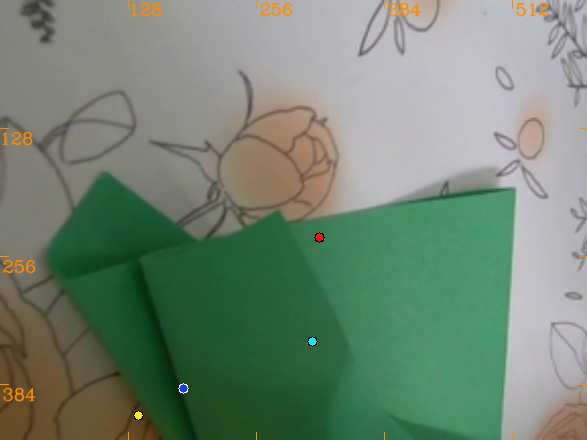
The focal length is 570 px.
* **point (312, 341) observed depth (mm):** 83
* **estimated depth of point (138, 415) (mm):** 73
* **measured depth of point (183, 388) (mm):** 74
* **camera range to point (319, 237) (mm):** 86
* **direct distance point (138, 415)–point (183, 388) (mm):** 7
